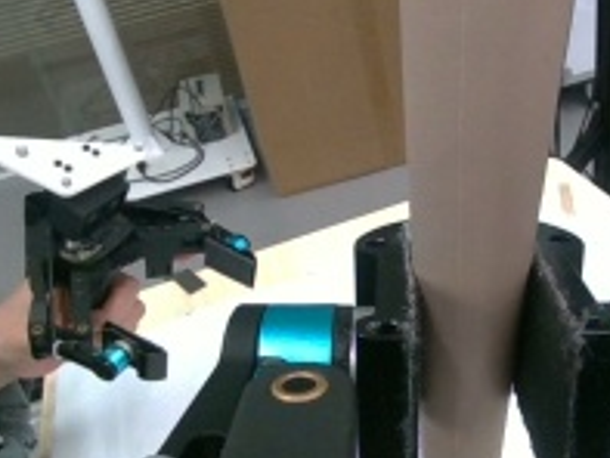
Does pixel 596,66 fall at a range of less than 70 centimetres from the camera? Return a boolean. False
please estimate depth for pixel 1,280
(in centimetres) The camera is 207.3 centimetres from pixel 1,280.
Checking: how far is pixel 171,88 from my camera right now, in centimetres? Roughly 256.6 centimetres from the viewpoint.
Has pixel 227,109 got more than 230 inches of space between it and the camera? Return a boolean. False
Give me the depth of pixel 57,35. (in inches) Pixel 57,35 sits about 97.9 inches away.
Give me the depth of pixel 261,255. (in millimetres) About 730 millimetres.
